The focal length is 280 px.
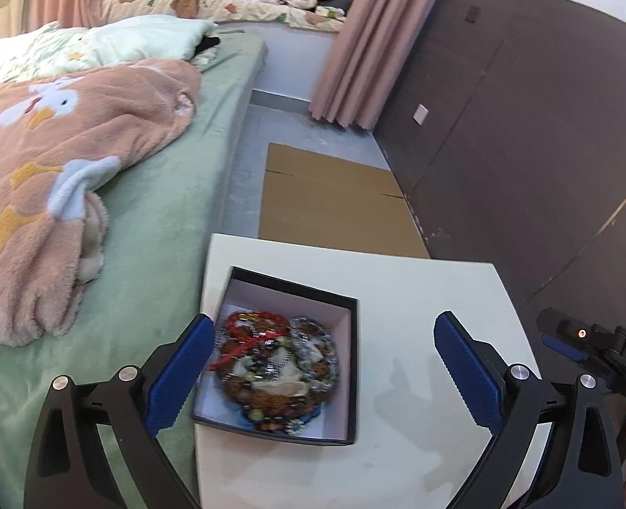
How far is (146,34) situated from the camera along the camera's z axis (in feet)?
1.505

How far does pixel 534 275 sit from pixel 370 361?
0.681 metres

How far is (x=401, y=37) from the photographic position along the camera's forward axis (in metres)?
1.129

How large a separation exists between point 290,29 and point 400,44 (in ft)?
2.047

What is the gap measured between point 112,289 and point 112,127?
226 mm

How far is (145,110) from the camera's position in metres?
0.340

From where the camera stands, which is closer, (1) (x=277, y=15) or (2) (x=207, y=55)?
(2) (x=207, y=55)

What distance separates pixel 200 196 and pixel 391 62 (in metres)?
1.484

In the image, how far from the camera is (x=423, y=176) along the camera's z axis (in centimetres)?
118.6

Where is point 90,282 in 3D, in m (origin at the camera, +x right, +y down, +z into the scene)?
(-0.219, 0.031, 0.207)

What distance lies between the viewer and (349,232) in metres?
1.048

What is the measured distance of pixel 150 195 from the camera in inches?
11.81

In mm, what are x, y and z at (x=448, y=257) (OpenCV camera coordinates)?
(524, 18, 992)

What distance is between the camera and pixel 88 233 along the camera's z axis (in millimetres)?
209

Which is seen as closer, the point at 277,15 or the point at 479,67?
the point at 479,67

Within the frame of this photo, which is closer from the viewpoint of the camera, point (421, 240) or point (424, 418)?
point (424, 418)

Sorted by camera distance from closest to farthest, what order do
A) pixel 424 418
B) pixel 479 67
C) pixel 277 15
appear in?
1. pixel 424 418
2. pixel 479 67
3. pixel 277 15

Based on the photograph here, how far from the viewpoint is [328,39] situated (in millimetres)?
1245

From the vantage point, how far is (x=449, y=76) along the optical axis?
0.978 metres

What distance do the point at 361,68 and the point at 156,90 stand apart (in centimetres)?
129.2

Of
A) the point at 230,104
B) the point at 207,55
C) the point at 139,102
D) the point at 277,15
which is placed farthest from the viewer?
the point at 277,15

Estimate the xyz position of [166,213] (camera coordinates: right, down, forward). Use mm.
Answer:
(-173, -46, 293)

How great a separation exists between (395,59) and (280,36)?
672mm
